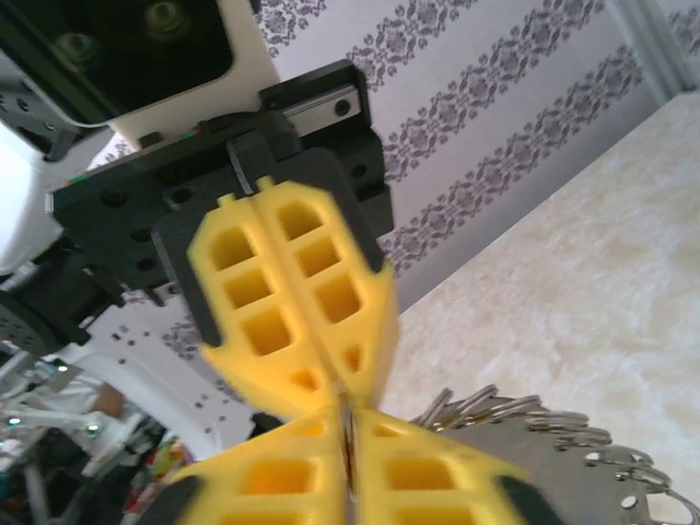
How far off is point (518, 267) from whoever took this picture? Point (518, 267) sits about 60.8 centimeters away.
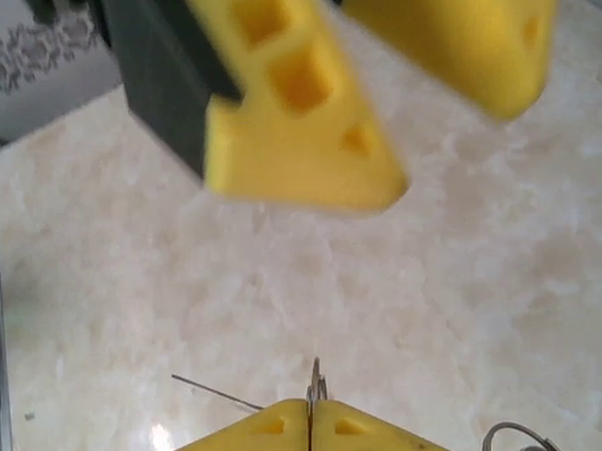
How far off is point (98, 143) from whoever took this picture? Point (98, 143) sits about 64.5 centimeters away.
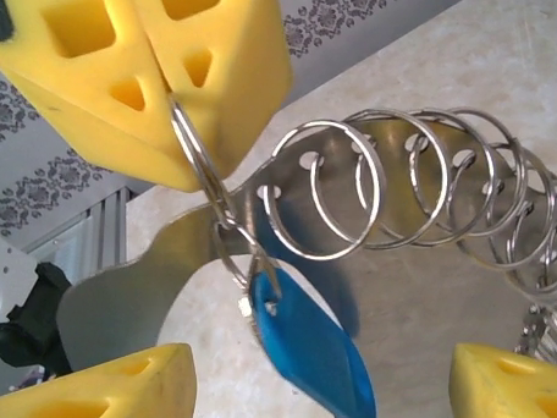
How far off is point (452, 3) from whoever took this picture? Point (452, 3) sits about 76.5 centimeters away.
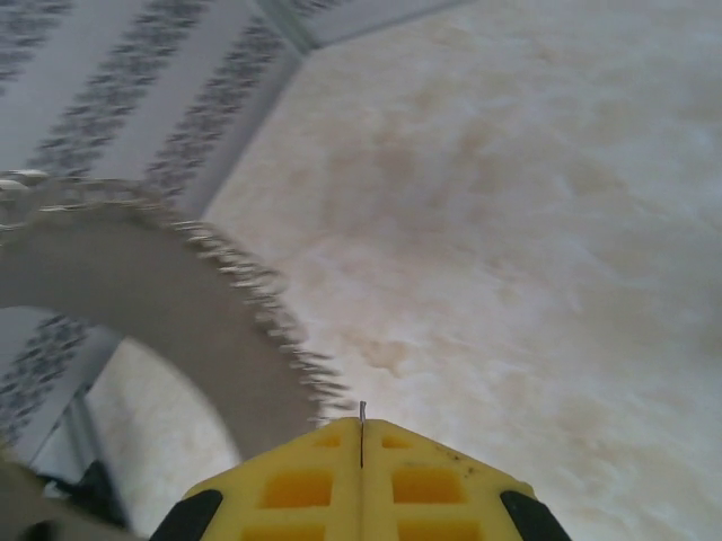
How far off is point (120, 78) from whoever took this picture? Point (120, 78) sits about 68.0 centimeters away.
